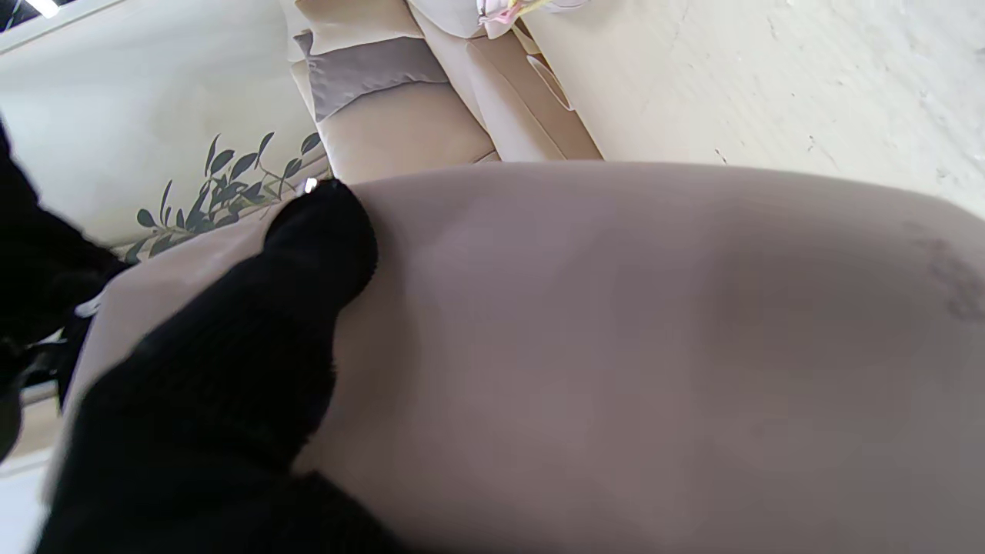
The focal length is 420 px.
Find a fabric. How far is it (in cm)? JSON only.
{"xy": [360, 70], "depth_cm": 62.2}
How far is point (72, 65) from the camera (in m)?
0.659
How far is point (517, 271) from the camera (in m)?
0.104
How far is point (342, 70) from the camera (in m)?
0.623
